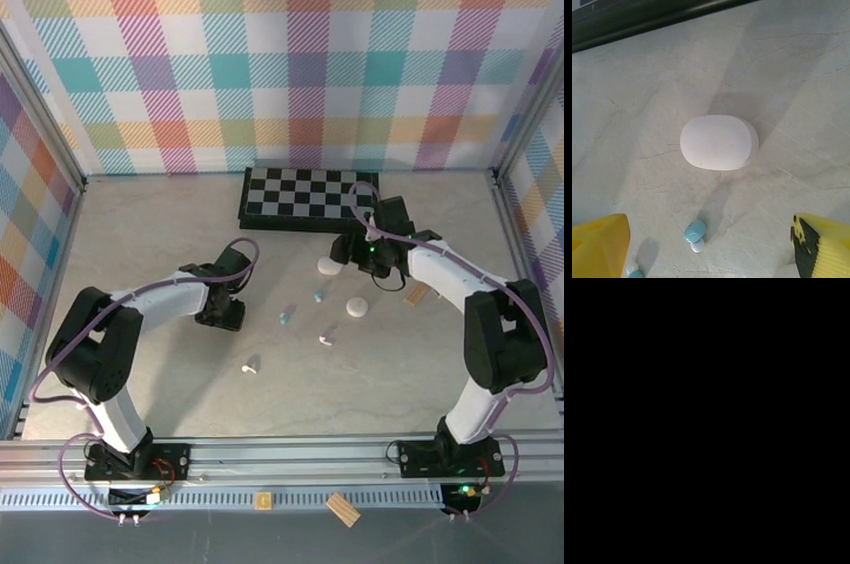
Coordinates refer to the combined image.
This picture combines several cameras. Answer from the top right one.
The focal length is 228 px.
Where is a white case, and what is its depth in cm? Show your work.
Location: (717, 143)
Endpoints: (719, 114), (719, 170)
Span in pixels = 170 − 114 = 56 px
Actual span ≈ 4.0 cm
Distance = focal length × actual span / span in pixels = 228 × 4.0 / 56 = 16.3 cm
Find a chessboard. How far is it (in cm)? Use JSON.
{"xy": [639, 19], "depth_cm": 21.3}
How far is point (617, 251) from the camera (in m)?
0.08
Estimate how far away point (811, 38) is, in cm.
15.6
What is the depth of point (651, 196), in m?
0.23
